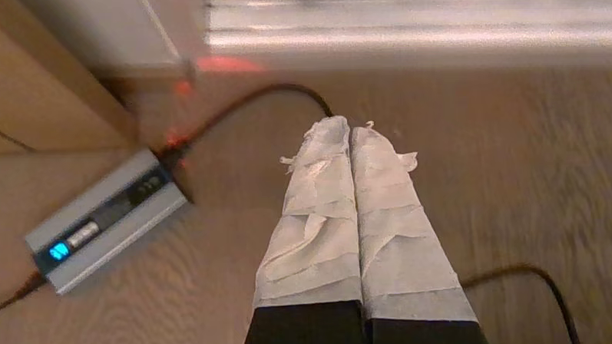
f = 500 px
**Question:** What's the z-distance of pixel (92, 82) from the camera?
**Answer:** 59.6 cm.

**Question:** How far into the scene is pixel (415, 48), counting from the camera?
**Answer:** 75.2 cm.

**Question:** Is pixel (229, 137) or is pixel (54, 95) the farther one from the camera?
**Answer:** Pixel (229, 137).

